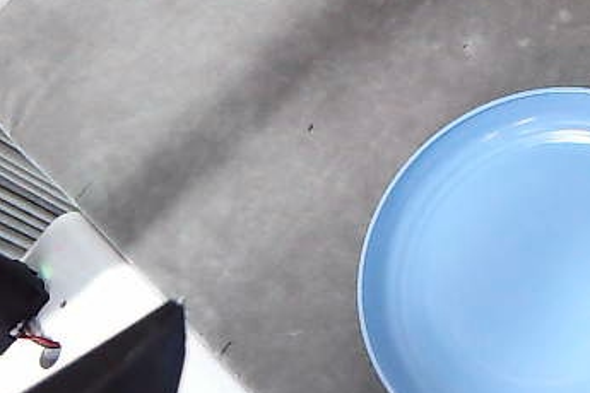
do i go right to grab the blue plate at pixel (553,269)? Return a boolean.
True
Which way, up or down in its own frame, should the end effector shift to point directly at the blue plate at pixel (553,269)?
Down
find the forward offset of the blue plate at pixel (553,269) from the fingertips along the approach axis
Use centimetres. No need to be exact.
24 centimetres
